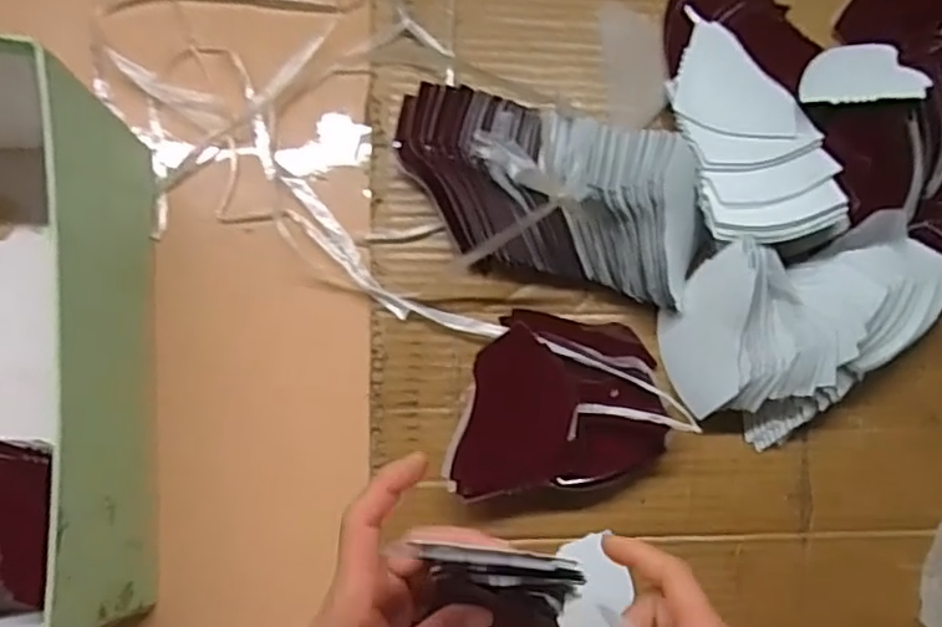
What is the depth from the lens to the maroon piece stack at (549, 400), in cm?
46.1
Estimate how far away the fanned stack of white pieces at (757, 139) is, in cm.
47.3
